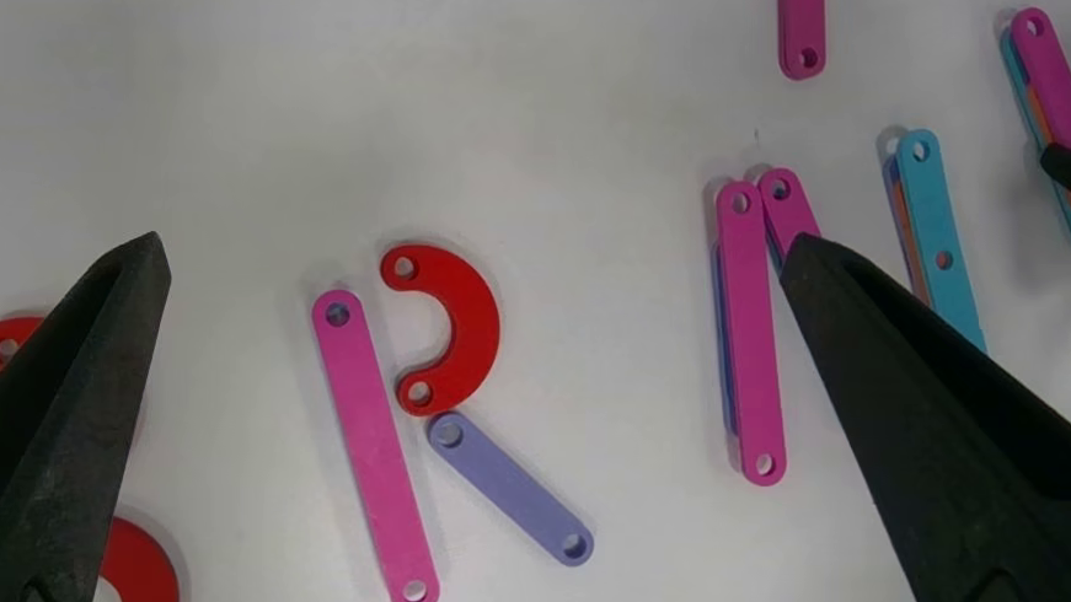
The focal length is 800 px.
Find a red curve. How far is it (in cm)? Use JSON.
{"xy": [476, 328], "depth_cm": 32.0}
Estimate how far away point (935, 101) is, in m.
0.364
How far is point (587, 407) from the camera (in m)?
0.334
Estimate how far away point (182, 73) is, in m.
0.307
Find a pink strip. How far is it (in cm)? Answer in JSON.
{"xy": [376, 451], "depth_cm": 30.7}
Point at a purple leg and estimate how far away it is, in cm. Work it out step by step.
Position in the image: (512, 488)
Opposite edges: (433, 418), (588, 557)
Apparent span = √((588 - 433)² + (557 - 418)²) = 208 px
Actual span ≈ 8.9 cm
Depth = focal length · actual span / apparent span = 800 · 8.9 / 208 = 34.2 cm
